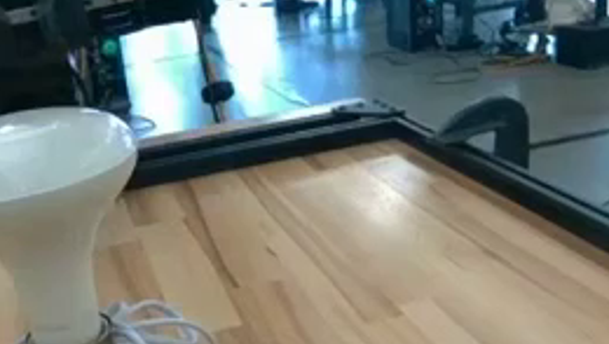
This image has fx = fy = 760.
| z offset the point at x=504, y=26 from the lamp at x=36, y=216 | 4.56 m. |
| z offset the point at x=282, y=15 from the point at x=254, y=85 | 1.00 m. |
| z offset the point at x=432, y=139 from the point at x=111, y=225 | 0.10 m. |
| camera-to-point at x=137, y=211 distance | 0.69 m. |
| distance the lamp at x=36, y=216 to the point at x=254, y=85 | 4.21 m. |
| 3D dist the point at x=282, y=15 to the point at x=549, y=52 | 1.75 m. |
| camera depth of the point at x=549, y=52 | 4.77 m. |
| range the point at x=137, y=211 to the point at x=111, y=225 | 0.03 m. |
